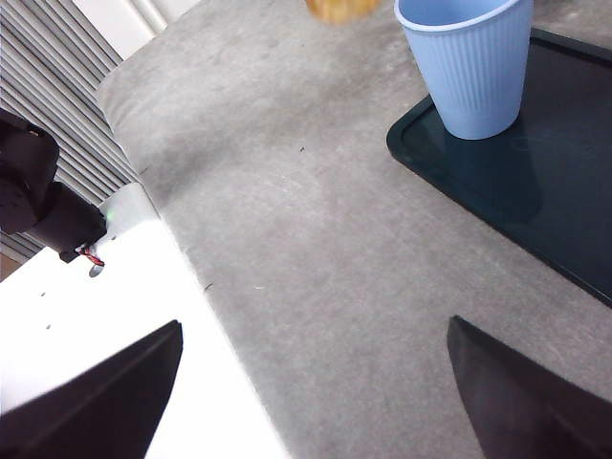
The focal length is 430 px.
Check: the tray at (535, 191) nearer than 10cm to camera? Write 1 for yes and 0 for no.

0

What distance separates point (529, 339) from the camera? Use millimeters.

242

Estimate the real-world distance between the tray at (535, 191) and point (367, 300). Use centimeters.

13.2

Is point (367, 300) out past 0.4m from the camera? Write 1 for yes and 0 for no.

0

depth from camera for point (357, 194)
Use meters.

0.354

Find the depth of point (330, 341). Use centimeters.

29.1

